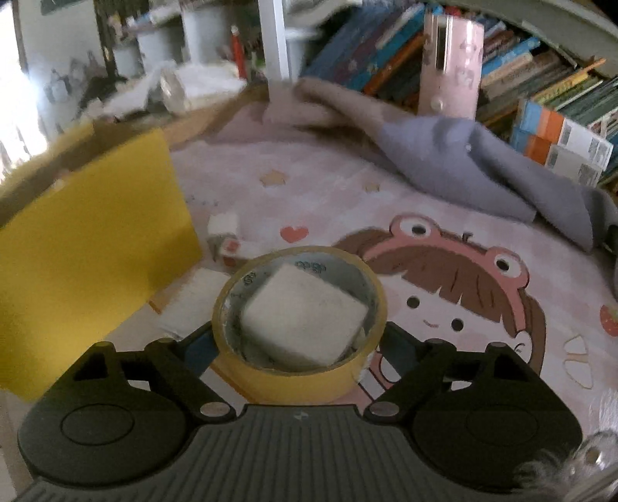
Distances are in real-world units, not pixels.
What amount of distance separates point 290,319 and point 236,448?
0.082 meters

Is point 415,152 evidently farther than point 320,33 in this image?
No

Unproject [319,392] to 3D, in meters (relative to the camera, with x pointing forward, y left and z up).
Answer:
(0.106, -0.008, -0.054)

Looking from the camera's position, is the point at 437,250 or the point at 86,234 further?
the point at 437,250

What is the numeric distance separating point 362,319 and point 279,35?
49.7 cm

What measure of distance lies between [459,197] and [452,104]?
140 mm

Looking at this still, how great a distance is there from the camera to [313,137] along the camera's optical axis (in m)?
0.403

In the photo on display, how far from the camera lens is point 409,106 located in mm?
407

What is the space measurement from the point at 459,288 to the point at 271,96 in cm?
47.4

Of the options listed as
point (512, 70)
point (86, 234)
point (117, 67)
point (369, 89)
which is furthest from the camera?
point (117, 67)

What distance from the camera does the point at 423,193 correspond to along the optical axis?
28.9 centimetres

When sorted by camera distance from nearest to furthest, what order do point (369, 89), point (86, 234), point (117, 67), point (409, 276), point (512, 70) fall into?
point (86, 234) < point (409, 276) < point (512, 70) < point (369, 89) < point (117, 67)

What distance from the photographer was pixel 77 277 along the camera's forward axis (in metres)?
0.152

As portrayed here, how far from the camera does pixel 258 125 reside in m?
0.390

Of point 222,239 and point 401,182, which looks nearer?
point 222,239

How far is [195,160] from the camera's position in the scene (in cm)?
39.2

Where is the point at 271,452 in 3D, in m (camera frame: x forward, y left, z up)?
(0.044, 0.005, -0.036)

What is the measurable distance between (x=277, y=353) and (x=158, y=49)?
1.274 metres

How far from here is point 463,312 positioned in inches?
7.22

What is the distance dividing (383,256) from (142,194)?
0.619ft

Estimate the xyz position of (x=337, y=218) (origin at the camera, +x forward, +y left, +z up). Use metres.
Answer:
(0.267, -0.036, 0.036)

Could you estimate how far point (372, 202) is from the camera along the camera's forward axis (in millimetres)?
283

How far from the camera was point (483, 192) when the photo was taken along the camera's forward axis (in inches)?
9.89
